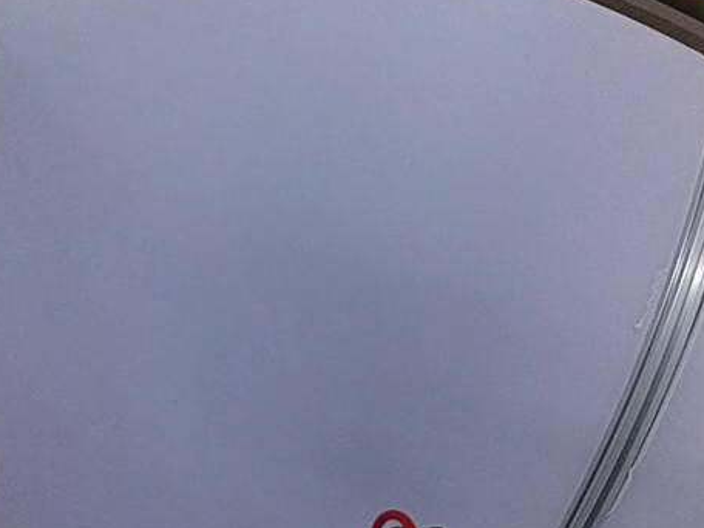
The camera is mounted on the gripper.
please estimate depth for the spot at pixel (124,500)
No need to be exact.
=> 22 in.
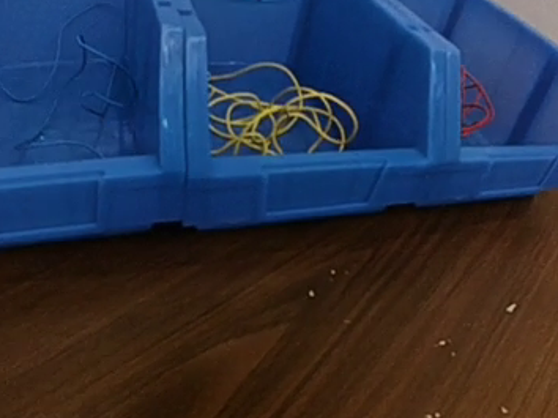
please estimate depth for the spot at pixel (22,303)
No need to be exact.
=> 10 in.
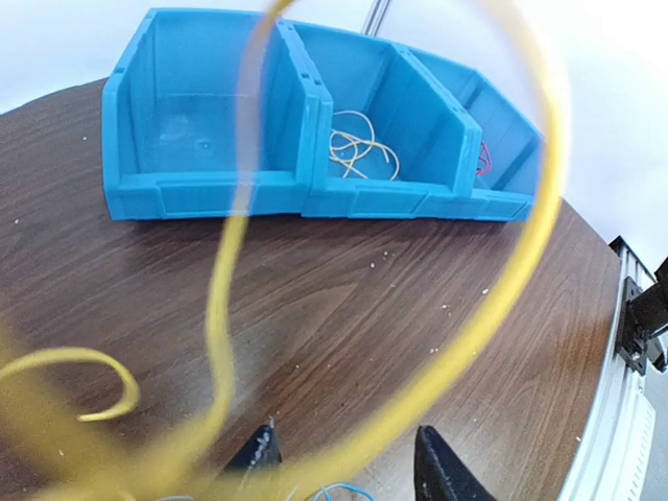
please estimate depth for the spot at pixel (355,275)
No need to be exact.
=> 12 in.
